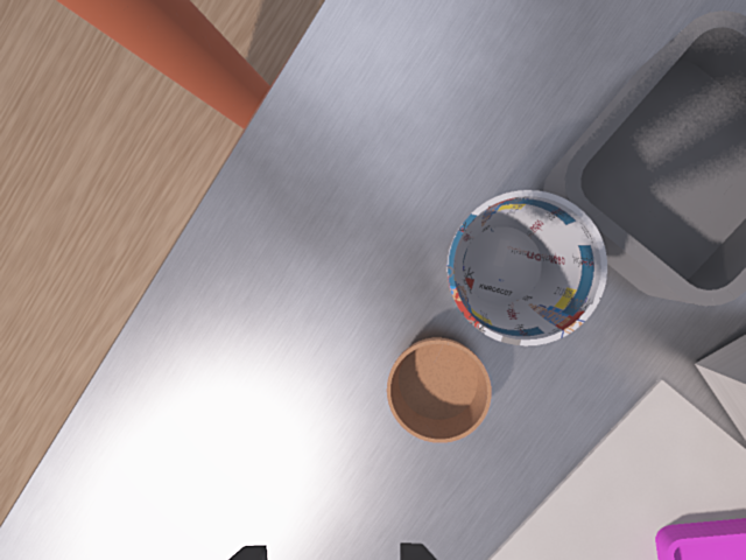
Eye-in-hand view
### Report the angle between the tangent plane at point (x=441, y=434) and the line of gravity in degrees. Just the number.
6

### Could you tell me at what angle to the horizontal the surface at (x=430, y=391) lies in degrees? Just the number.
0

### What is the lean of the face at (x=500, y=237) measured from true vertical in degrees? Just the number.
90

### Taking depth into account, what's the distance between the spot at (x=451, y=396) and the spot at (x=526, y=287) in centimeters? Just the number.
6.6

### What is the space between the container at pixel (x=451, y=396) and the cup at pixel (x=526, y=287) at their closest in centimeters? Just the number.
1.6

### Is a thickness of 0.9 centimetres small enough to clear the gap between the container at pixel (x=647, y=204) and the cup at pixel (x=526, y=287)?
no

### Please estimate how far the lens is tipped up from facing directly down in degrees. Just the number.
7

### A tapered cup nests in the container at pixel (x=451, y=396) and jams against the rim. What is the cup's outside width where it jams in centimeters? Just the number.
4.5

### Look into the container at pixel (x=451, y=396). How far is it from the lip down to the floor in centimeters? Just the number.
2.0

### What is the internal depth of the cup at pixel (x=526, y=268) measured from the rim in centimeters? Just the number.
6.1

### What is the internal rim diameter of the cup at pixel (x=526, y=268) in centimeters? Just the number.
5.3

